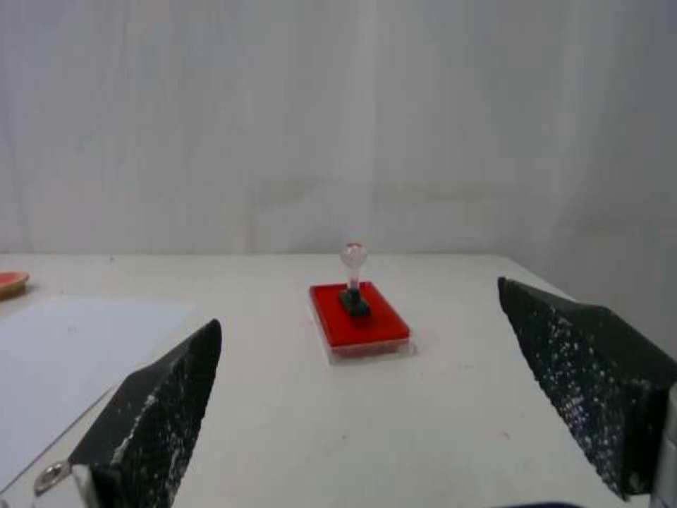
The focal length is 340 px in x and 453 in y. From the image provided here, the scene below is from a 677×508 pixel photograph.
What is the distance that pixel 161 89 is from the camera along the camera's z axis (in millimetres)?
535

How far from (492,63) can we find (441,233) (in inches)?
8.70

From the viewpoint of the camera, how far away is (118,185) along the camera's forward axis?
1.852 feet

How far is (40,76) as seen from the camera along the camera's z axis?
0.526m

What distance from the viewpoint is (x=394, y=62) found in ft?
1.773

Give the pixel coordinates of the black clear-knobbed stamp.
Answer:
(353, 278)

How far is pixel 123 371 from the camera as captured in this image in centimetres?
30.2

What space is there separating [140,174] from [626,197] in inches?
32.65

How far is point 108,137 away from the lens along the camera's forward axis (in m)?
0.548

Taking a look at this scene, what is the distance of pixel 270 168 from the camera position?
0.568 metres

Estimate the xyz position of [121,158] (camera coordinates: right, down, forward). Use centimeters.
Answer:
(-35.6, -12.0, 55.5)

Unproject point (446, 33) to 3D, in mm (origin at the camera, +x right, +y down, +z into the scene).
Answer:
(168, -262, 534)

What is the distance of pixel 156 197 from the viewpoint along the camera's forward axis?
0.570m

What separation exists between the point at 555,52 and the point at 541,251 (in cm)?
24.9

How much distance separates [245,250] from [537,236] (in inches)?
20.31
